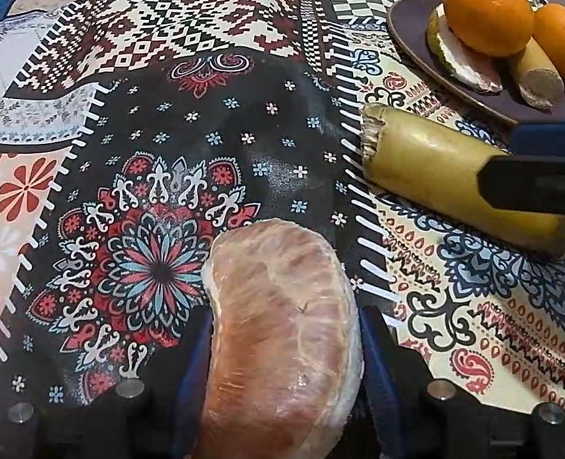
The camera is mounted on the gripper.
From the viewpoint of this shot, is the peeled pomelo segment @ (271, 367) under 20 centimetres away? yes
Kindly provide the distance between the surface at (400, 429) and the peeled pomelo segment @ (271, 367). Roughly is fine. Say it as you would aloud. four centimetres
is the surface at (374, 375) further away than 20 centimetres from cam no
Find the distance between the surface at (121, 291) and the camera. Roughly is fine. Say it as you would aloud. twelve centimetres
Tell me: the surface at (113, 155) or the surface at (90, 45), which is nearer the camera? the surface at (113, 155)
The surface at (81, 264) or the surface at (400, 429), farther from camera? the surface at (81, 264)
